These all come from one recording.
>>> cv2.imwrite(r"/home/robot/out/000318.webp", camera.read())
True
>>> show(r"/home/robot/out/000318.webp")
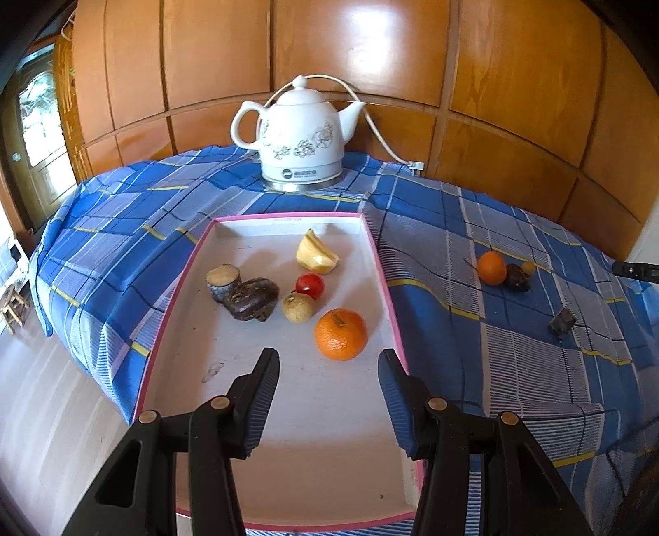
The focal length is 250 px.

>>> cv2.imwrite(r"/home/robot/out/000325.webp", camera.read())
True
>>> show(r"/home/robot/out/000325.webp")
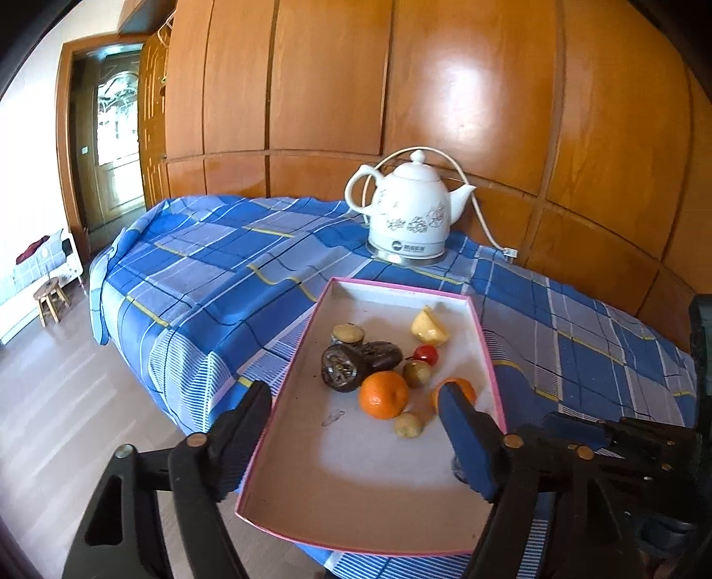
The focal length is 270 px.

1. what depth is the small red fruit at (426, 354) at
Roughly 26.7 centimeters from the viewpoint.
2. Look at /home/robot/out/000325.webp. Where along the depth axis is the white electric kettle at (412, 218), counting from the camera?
It's roughly 42.5 centimeters from the lens.
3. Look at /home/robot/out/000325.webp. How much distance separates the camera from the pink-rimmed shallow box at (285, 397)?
22.1 centimeters, roughly.
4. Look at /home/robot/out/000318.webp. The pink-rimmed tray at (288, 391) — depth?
I'd estimate 17.6 centimeters.
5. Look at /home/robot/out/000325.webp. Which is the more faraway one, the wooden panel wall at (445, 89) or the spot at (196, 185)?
The spot at (196, 185), I'd say.
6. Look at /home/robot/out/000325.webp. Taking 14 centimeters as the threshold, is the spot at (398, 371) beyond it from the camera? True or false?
True
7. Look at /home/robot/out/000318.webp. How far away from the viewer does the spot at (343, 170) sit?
Roughly 47.5 centimeters.
